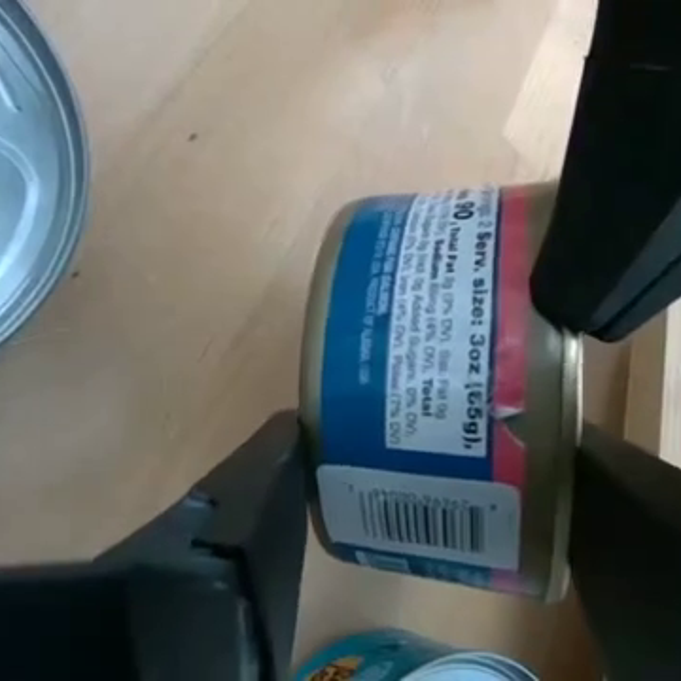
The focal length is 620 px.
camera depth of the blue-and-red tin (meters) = 0.09
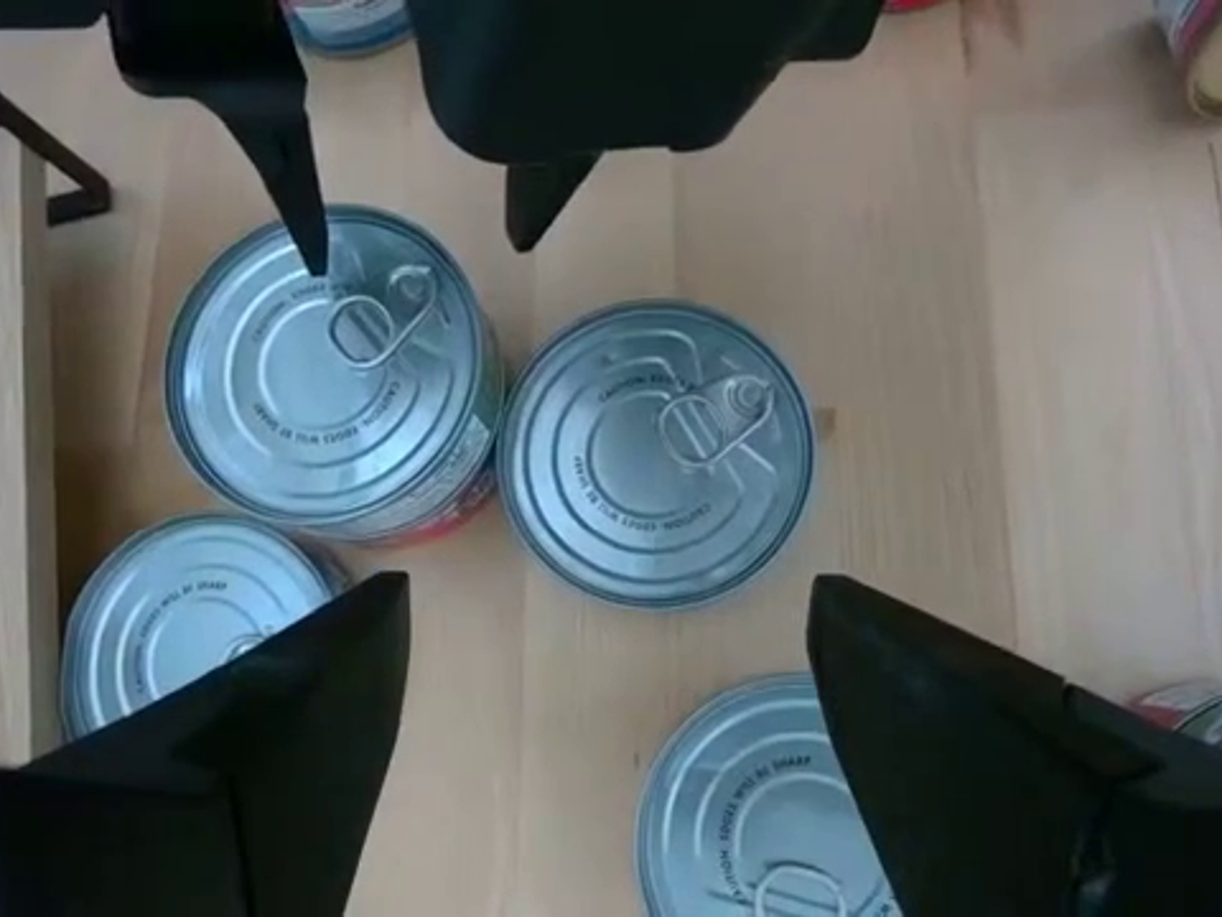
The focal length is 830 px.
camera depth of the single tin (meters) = 0.23
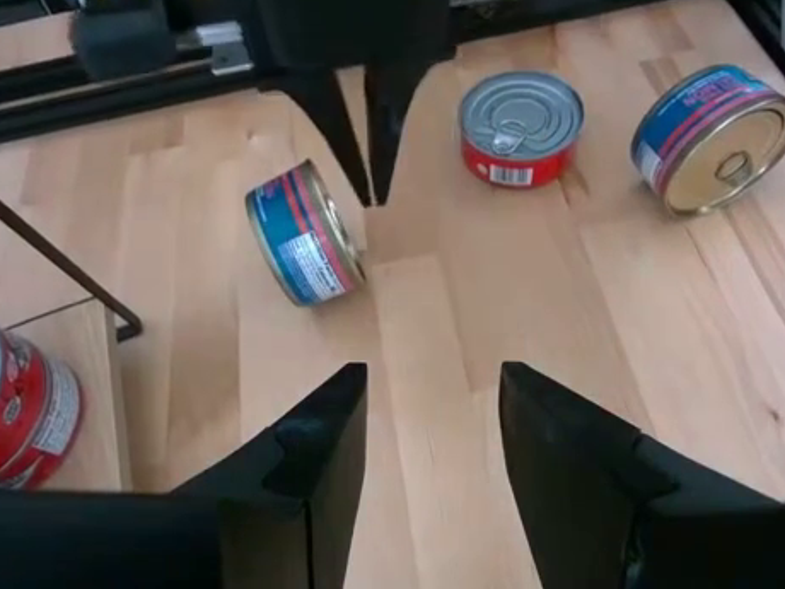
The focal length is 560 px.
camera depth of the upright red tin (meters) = 0.38
